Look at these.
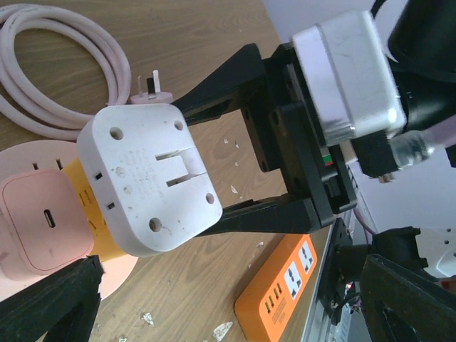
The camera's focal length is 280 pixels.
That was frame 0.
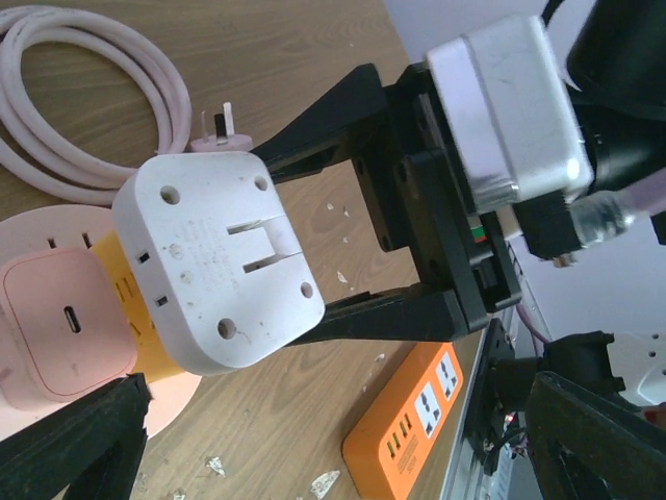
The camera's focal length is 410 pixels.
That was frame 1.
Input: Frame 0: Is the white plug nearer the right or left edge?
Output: left
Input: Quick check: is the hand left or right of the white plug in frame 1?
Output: right
